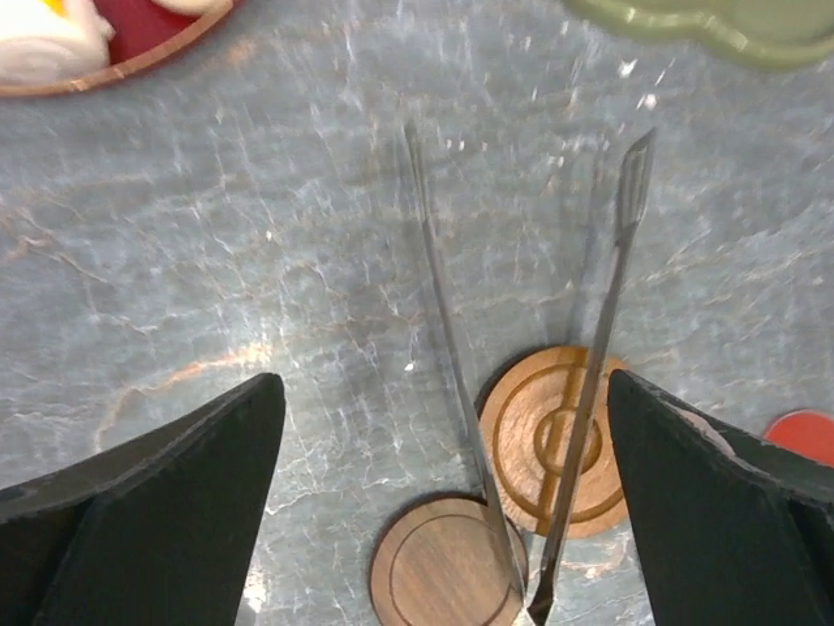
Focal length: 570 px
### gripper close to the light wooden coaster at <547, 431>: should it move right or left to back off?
Left.

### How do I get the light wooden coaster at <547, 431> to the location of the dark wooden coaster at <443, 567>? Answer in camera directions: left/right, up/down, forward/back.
0.059 m to the left, 0.073 m down and 0.012 m back.

